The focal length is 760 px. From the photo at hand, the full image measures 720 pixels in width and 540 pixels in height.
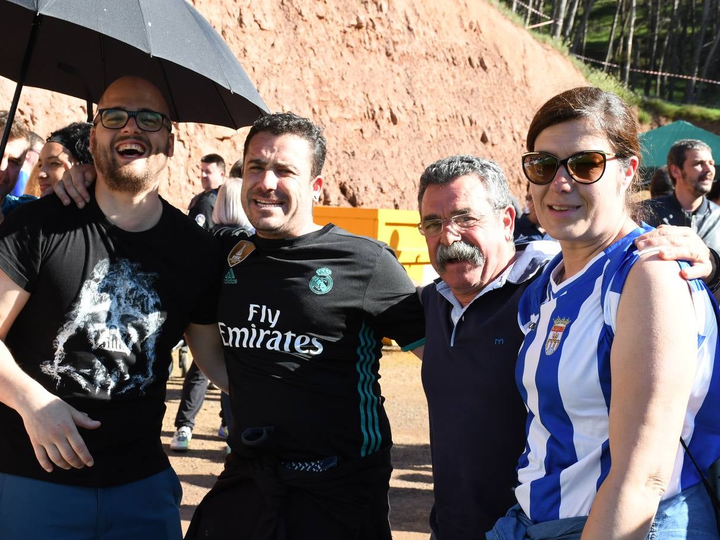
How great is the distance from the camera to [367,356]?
10.3 ft

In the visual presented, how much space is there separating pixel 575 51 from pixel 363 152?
3514cm

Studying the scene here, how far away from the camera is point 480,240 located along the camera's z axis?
284 cm

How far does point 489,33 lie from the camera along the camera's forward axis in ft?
98.9

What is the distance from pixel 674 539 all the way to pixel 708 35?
6653 cm

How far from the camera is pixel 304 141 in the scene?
3.20 metres

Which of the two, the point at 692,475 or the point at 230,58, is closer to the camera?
the point at 692,475

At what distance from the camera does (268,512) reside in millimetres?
2871

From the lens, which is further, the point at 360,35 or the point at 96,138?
the point at 360,35

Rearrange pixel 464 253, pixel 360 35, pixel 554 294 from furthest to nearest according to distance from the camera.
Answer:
pixel 360 35, pixel 464 253, pixel 554 294

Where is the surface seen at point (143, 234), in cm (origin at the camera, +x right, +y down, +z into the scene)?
(-87, -14, 304)

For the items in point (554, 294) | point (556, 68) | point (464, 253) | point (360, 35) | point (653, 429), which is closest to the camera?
point (653, 429)

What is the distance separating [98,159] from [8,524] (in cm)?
142

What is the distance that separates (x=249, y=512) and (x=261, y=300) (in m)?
0.83

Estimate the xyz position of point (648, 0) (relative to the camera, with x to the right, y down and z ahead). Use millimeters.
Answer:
(22525, -21035, 59969)

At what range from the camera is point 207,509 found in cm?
311

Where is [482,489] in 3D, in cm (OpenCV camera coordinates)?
(41, 74, 257)

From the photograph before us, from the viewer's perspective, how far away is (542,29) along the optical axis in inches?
1749

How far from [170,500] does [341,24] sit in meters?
21.0

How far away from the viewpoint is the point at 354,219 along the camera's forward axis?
11712 mm

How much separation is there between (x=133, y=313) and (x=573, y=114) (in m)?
1.78

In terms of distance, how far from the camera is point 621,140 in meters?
2.23

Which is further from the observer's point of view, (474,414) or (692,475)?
(474,414)
